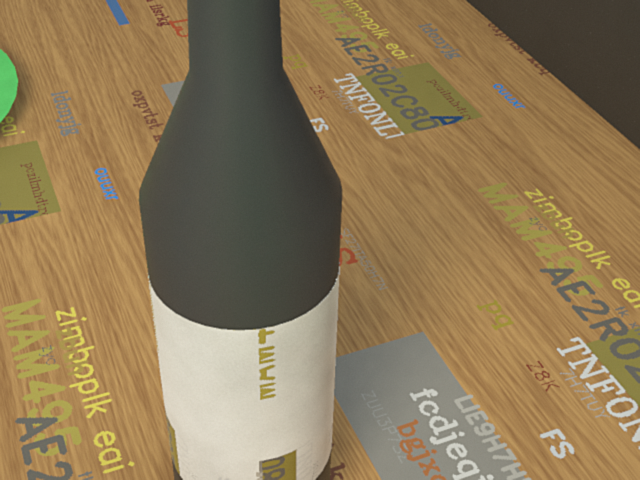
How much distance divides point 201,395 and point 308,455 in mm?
64

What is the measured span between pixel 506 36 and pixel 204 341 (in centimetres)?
57.3

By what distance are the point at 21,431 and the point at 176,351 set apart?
17.3 centimetres

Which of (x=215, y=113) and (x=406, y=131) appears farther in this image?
(x=406, y=131)

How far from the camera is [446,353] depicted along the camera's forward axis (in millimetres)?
553

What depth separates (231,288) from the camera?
0.340 metres

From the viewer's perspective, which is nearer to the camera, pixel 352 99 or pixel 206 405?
pixel 206 405

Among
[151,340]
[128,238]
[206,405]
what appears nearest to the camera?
[206,405]

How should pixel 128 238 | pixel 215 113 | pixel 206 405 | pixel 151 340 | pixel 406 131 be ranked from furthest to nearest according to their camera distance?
pixel 406 131, pixel 128 238, pixel 151 340, pixel 206 405, pixel 215 113

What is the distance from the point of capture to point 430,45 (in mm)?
833

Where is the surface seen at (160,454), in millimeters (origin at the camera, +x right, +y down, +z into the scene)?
(-82, 110, 494)

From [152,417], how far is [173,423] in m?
0.104

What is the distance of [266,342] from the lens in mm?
360

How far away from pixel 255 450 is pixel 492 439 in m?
0.159

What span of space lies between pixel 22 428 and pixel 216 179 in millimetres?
249

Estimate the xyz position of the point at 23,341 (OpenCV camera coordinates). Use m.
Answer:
(-0.171, 0.058, 0.553)

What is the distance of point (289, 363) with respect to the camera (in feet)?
1.221

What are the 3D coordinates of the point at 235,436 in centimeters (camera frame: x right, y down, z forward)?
(-3.5, 8.0, 39.3)

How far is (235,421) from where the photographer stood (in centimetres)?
38.7

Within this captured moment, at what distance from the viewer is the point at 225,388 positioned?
0.375 m

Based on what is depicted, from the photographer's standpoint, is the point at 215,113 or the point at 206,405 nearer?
the point at 215,113

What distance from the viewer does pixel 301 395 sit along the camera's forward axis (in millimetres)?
389

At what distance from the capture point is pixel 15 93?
731mm
